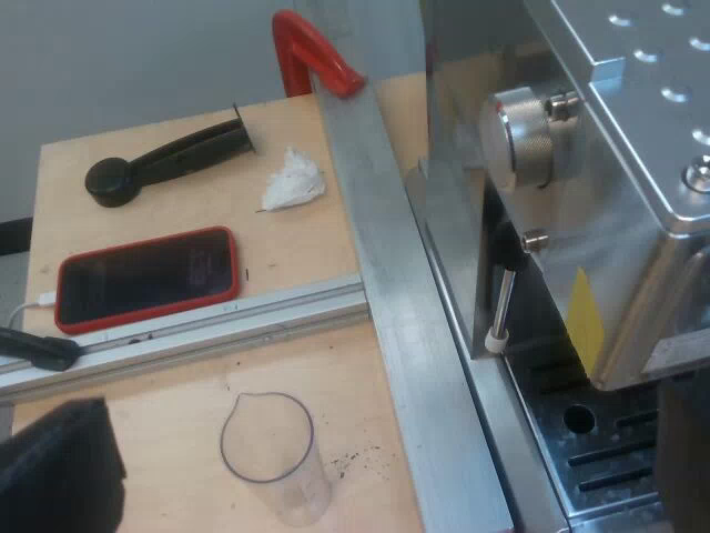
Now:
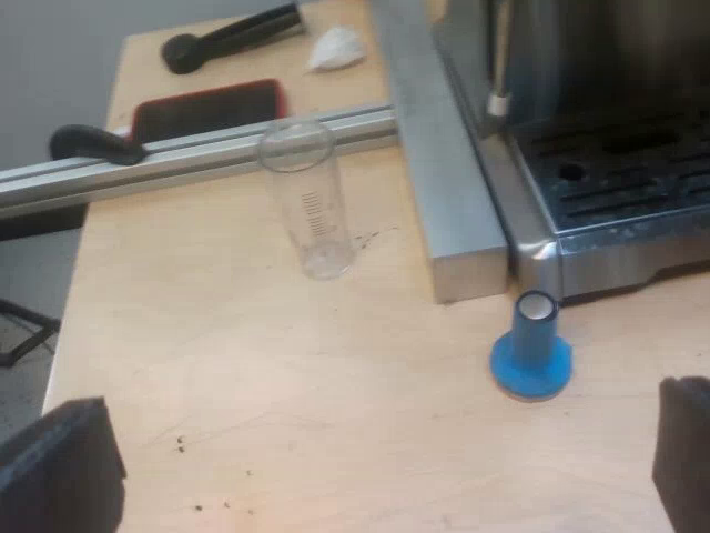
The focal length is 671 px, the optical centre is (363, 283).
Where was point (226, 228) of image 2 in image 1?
[181, 446]
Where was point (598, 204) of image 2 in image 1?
[612, 472]
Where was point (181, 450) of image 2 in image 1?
out of view
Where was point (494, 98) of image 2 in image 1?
[491, 338]
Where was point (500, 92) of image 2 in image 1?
[499, 335]
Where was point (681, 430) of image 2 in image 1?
on the gripper
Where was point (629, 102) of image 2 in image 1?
hidden
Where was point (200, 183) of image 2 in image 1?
[145, 377]
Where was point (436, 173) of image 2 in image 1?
[425, 411]
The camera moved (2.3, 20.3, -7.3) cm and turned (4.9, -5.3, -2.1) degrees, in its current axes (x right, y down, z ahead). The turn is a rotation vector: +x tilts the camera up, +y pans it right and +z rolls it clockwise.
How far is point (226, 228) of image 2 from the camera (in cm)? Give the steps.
Same point in image 1: (181, 446)
Lens distortion: small
Corrected for the turn = (181, 446) rotated by (-4.9, 5.3, 2.1) degrees = (236, 498)
Disparity in y = 498 - 228 = 270 px
Pixels from centre = 498 - 283 = 215 px
Depth = (focal length * move down - pixels from centre * move ahead) / disparity = (671 * 20.3 - 215 * (-7.3)) / 270 = (13621.3 - (-1569.5)) / 270 = 15190.8 / 270 = 56.3 cm
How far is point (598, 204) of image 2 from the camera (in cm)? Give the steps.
Same point in image 1: (612, 472)
Lens distortion: small
Corrected for the turn = (612, 472) rotated by (-4.9, 5.3, 2.1) degrees = (685, 556)
Disparity in y = 556 - 204 = 352 px
Pixels from centre = 556 - 283 = 273 px
Depth = (focal length * move down - pixels from centre * move ahead) / disparity = (671 * 20.3 - 273 * (-7.3)) / 352 = (13621.3 - (-1992.9)) / 352 = 15614.2 / 352 = 44.4 cm
